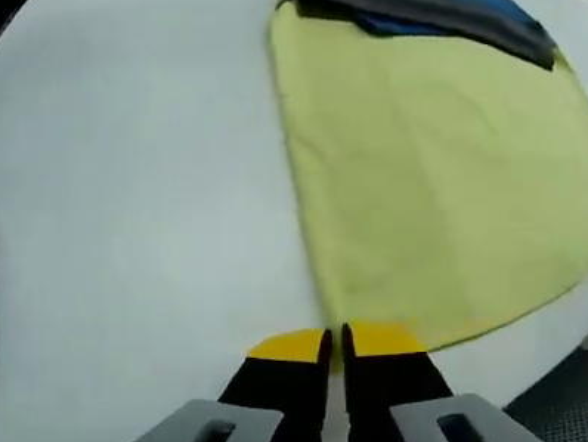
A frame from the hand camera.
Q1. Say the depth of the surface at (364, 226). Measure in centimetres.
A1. About 15.1 cm from the camera.

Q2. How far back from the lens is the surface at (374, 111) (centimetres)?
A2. It's about 17.7 cm away.

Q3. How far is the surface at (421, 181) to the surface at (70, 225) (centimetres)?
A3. Around 20.3 cm.

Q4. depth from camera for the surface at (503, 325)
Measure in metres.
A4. Its depth is about 0.140 m.

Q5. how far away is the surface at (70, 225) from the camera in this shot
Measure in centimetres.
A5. I'd estimate 14.8 cm.

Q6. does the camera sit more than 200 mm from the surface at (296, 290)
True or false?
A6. false

